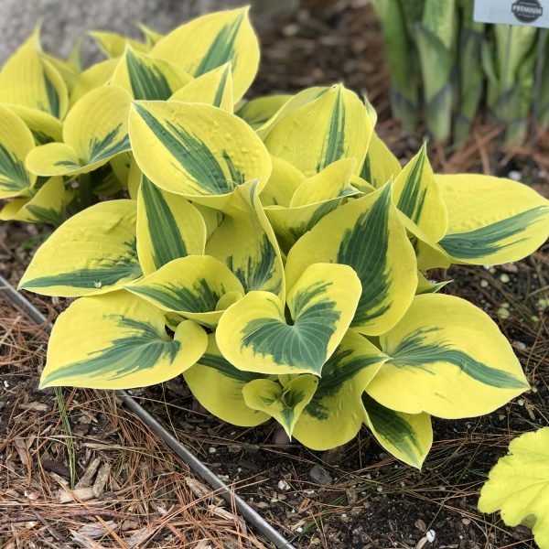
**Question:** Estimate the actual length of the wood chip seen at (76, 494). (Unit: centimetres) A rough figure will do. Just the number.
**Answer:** 3

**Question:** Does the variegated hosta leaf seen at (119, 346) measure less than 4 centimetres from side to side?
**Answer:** No.

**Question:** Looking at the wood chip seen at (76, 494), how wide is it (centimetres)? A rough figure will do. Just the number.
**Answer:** 1

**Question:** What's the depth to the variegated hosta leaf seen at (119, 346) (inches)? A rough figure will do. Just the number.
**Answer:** 38

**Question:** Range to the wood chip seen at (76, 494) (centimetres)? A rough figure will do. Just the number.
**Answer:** 101

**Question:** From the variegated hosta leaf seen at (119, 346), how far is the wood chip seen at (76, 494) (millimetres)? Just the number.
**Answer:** 136

